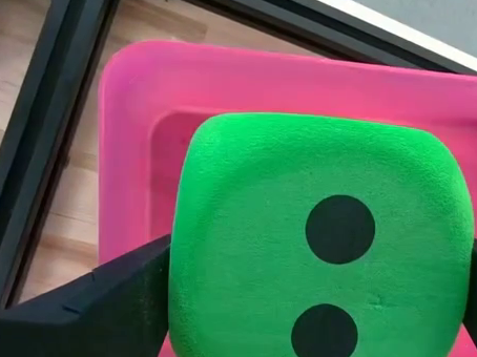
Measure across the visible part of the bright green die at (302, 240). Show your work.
Real size ~ 7.6 cm
Edge pixels: (172, 240), (471, 240)
Size in the image = 471 - 172 = 299 px
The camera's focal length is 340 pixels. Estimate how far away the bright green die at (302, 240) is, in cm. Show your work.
Depth = focal length * real size / size in the image = 340 * 7.6 / 299 = 8.6 cm
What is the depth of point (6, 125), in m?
0.152
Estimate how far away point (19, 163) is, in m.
0.154
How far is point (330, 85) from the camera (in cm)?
16.3
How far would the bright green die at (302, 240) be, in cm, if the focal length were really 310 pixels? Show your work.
Depth = focal length * real size / size in the image = 310 * 7.6 / 299 = 7.9 cm
